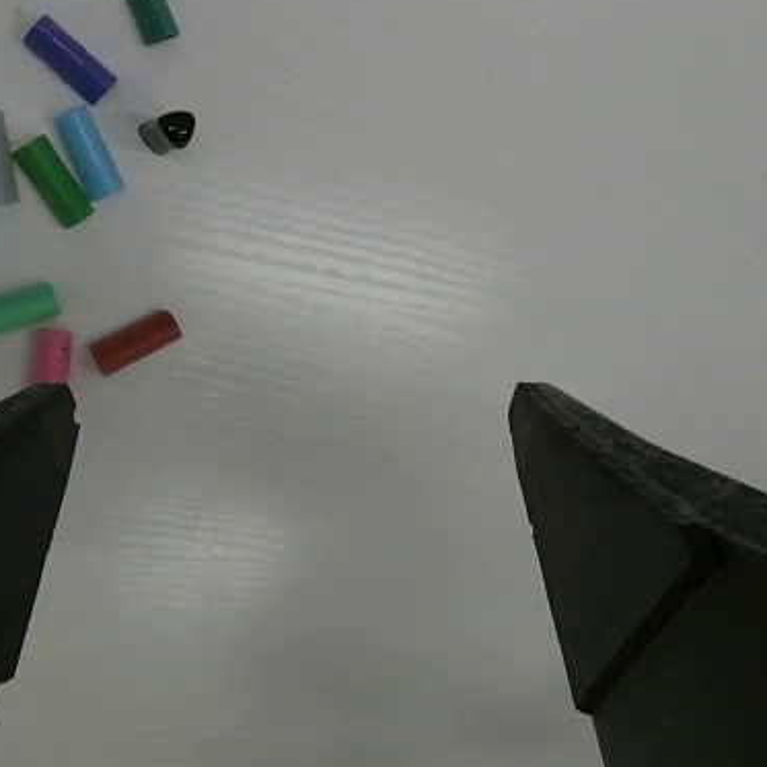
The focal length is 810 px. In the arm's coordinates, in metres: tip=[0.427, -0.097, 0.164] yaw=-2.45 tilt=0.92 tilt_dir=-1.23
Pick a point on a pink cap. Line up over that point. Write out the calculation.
Pink cap: at (54, 344)
Going straight down, the gripper lands at: (135, 339)
Gap right in the image ≈ -0.028 m
Gap up in the image ≈ 0.000 m
Image right, in the arm's axes = (cos(yaw), sin(yaw)) = (cos(-2.45), sin(-2.45)) = (-0.770, -0.638)
Image up, in the arm's axes = (-sin(yaw), cos(yaw)) = (0.638, -0.770)
Move = gap right · image right + gap up · image up = -0.028 · (-0.770, -0.638) + 0.000 · (0.638, -0.770) = (0.022, 0.018) m
Goal = tip + move = (0.427, -0.097) + (0.022, 0.018) = (0.449, -0.079) m
Distance to move = √(0.022² + 0.018²) = 0.028 m
Already lined up (within 0.02 m)? 0.028 ≥ 0.02, so no
